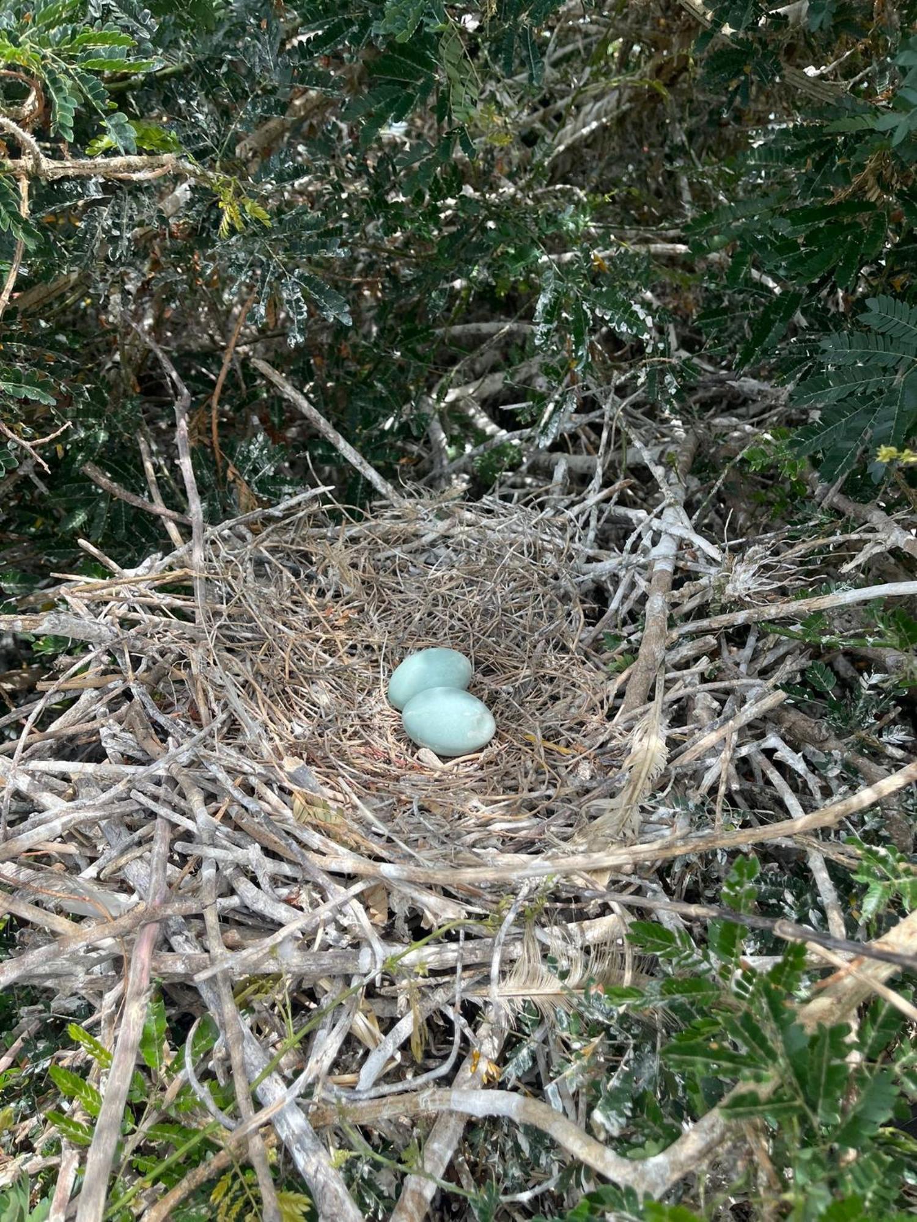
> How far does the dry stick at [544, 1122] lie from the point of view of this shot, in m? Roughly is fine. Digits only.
0.55
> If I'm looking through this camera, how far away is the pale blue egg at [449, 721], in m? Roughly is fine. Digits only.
0.79
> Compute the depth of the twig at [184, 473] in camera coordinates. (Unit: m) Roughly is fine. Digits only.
0.81
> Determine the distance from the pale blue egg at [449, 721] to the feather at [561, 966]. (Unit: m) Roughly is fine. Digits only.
0.21
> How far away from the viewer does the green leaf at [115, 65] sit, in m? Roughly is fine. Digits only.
0.66
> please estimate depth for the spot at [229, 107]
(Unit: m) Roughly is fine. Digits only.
0.83
